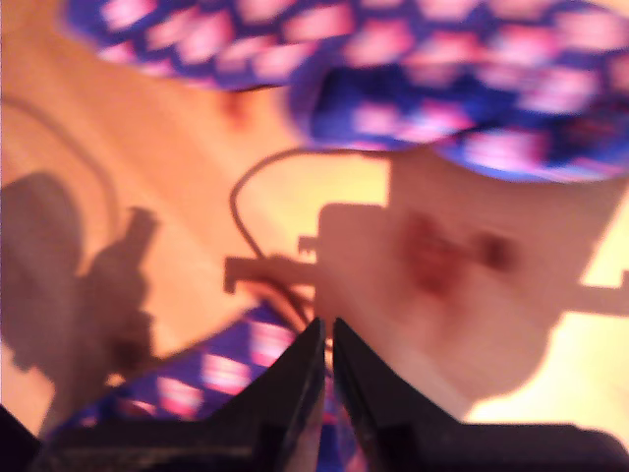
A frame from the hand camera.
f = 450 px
Prompt: What depth does the camera see the sock strip at pixel (227, 378) at, in metres? Number only.
Response: 0.237

Prompt: Work out how far the spot at (492, 309) is from the camera's viewpoint. In metres, please. Number only.
Response: 0.200

Prompt: Let me know the depth of the spot at (315, 227). In metres, please. Number only.
Response: 0.222

Prompt: camera to the spot at (588, 330) distance pls
In metres, please. Number only.
Response: 0.190

Prompt: Could you check which is nearer to the camera, the spot at (458, 66) or the spot at (196, 240)?
Response: spot at (458, 66)

